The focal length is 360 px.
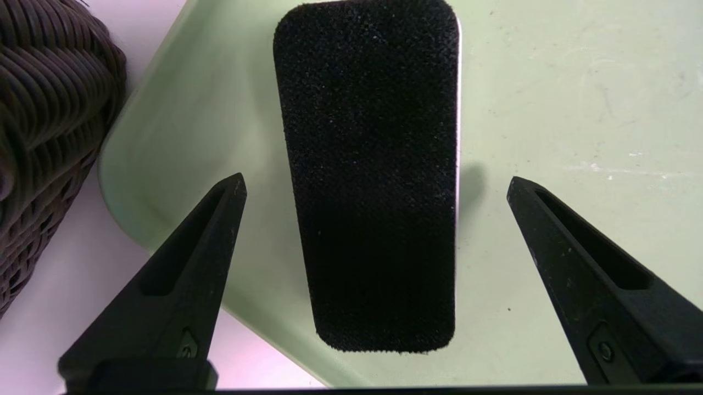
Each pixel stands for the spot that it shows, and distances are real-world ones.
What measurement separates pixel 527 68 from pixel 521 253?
7.5 cm

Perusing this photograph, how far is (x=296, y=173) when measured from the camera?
12.0cm

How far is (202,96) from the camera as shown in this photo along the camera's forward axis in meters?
0.15

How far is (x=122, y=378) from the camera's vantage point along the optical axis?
5.7 cm

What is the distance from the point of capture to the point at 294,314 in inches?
6.95

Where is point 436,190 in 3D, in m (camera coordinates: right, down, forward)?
(0.028, -0.003, 0.116)

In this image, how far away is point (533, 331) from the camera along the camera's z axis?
0.537 feet

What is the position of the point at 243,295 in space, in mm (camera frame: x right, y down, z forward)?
(-54, 48, 176)

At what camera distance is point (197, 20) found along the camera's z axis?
13.2 cm

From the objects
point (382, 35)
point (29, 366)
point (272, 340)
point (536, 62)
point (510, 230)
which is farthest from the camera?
point (29, 366)

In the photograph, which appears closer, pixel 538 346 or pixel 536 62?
pixel 536 62

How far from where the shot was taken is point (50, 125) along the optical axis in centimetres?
9.5

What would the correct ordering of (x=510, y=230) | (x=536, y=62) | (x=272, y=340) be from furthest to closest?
1. (x=272, y=340)
2. (x=510, y=230)
3. (x=536, y=62)

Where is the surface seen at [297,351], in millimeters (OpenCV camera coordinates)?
(-28, 79, 184)

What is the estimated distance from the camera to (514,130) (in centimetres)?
13.6

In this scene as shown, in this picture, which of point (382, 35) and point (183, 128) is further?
point (183, 128)

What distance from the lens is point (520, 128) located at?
0.14 metres

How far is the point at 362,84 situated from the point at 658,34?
105 mm

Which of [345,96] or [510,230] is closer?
[345,96]

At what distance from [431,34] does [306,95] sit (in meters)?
0.04

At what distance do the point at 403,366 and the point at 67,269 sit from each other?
185 mm

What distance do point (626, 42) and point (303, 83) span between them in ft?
0.37

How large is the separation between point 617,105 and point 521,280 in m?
0.08
